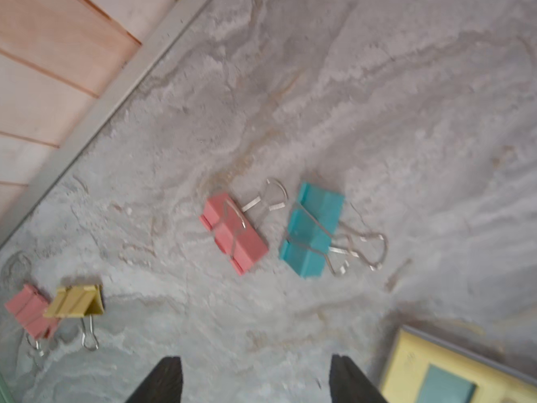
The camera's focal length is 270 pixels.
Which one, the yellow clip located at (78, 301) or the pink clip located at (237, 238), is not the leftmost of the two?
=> the pink clip
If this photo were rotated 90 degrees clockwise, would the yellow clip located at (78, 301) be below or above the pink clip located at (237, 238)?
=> above
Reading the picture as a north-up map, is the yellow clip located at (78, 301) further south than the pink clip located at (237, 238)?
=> yes
